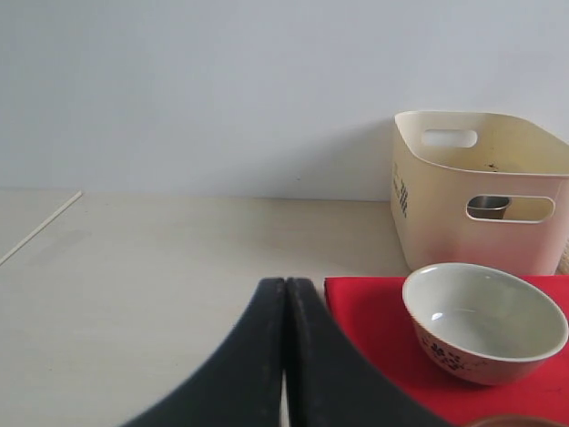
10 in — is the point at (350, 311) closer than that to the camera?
No
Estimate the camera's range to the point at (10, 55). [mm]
About 577 mm
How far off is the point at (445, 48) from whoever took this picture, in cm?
About 54.5 cm
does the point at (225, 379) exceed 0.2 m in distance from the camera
No
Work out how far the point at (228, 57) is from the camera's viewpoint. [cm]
About 56.3 cm
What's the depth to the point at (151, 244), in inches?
About 21.9 in
